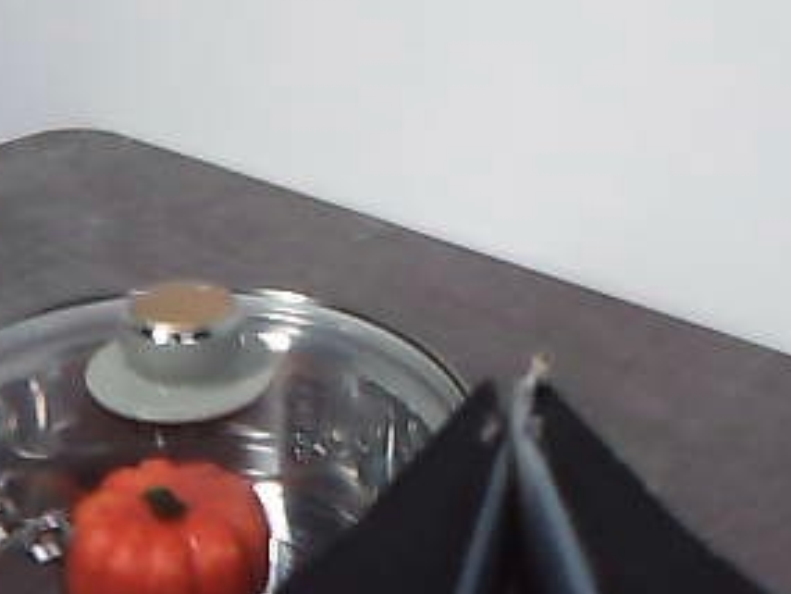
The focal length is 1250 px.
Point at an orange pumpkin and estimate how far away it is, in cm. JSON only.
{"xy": [165, 545], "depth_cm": 47.7}
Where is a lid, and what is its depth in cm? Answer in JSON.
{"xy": [312, 409], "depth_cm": 56.6}
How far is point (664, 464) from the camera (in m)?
0.735
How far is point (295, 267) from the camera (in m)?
0.922
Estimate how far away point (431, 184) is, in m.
0.995
